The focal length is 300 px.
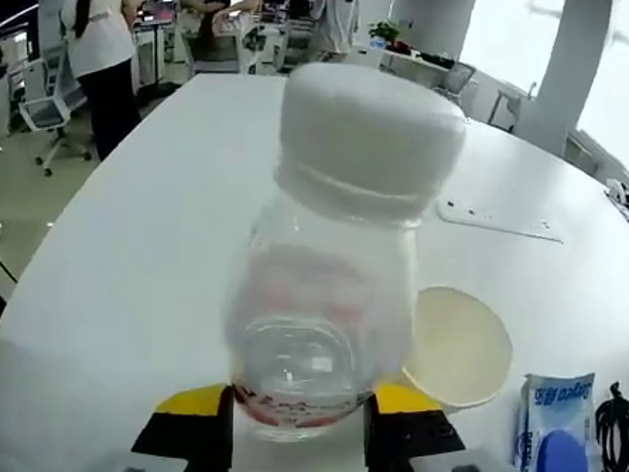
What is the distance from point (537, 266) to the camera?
0.316 m

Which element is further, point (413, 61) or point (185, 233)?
point (413, 61)

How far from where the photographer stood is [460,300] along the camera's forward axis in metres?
0.144

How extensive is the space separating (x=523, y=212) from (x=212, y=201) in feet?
1.568

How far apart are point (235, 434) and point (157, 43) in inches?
133.26

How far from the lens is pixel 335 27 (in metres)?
2.023

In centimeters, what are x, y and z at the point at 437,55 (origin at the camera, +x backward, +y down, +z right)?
(-269.6, -203.2, 139.0)

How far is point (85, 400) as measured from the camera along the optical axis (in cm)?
12.9

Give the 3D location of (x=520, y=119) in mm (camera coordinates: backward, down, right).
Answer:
(-1221, -637, 1101)

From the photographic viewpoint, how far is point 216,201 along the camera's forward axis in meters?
0.296

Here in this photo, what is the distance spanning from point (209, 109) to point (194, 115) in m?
0.038

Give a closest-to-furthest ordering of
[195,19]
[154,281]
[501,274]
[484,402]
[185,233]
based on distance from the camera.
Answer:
[484,402], [154,281], [185,233], [501,274], [195,19]

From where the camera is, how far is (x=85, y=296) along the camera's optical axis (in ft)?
0.608

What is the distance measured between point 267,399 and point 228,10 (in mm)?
2149

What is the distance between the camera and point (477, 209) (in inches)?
15.02

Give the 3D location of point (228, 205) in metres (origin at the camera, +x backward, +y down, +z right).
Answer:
(-0.293, -0.032, -0.087)

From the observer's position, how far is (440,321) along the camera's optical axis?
137 mm

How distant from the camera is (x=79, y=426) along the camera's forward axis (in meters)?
0.115

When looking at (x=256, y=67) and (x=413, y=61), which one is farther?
(x=413, y=61)

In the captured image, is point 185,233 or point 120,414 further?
point 185,233

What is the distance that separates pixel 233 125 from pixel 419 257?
0.349 m

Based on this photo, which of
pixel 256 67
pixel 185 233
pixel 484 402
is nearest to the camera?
pixel 484 402

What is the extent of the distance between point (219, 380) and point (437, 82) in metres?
3.442
